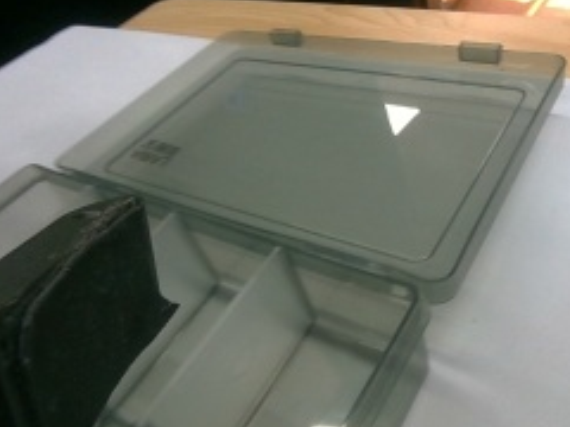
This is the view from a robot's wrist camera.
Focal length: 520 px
### Which of pixel (x=81, y=48) and pixel (x=326, y=134) is the camera farther from? Tell me briefly.
Given pixel (x=81, y=48) and pixel (x=326, y=134), the farther one from the lens is pixel (x=81, y=48).

### What's the range from the camera to pixel (x=188, y=330)? Use cm. Roughly is fine. Tell me briefly.
From where the picture was taken, pixel (x=188, y=330) is about 20 centimetres away.

### Is pixel (x=333, y=321) or is pixel (x=326, y=200) the farther one from the camera? Tell me briefly.
Of the pair pixel (x=333, y=321) and pixel (x=326, y=200), the one farther out is pixel (x=326, y=200).

